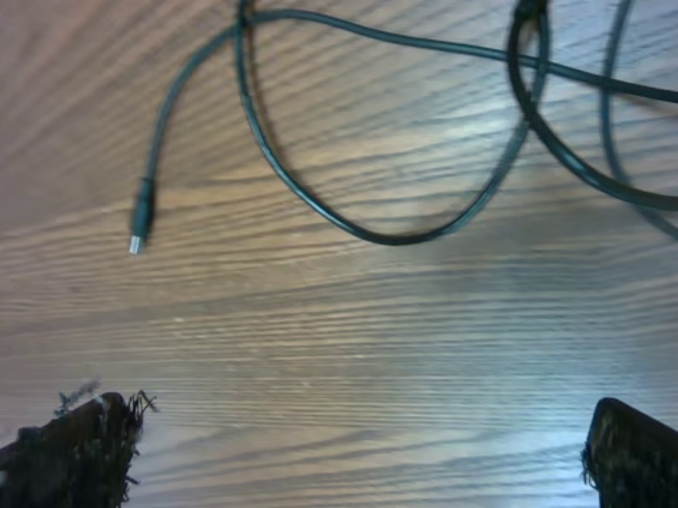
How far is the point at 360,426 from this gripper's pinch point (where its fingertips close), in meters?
0.187

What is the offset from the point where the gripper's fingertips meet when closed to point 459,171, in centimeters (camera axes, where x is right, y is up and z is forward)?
(5.1, 7.3, 11.8)

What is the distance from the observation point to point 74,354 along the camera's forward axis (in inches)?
14.52

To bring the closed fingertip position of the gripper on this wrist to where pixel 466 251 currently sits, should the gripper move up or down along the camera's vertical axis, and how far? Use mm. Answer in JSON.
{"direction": "up", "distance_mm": 35}

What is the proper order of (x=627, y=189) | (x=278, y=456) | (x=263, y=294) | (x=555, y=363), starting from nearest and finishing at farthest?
(x=627, y=189), (x=555, y=363), (x=263, y=294), (x=278, y=456)

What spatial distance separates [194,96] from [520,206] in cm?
19.0

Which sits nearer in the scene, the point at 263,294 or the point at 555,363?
the point at 555,363

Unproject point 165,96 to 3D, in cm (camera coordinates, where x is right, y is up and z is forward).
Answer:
(-10.1, 9.2, 27.3)

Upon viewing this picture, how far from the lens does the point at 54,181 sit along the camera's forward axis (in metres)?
0.333

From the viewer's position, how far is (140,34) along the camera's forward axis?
273 millimetres

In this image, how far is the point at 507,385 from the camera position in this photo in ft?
0.742

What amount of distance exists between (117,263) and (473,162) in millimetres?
248

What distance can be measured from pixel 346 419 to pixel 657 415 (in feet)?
0.527

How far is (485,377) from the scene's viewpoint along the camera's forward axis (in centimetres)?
23.0

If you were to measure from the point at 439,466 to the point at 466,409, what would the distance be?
0.041 m

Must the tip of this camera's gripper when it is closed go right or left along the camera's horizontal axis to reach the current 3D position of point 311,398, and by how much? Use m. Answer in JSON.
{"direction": "left", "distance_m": 0.022}

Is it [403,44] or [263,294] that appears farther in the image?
[263,294]

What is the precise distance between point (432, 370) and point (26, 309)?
1.087 ft

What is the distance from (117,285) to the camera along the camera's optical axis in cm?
33.0

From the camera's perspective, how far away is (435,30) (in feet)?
0.669

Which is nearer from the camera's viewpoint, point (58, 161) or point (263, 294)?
point (263, 294)

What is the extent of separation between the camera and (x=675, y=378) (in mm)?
192

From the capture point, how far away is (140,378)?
13.49 inches

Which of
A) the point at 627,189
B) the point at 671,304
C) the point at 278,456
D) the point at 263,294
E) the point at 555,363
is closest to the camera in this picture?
the point at 627,189

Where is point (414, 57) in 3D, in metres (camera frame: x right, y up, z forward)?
(0.035, 0.092, 0.210)

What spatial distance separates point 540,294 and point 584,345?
0.101ft

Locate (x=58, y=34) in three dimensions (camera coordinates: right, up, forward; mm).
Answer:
(-178, 140, 301)
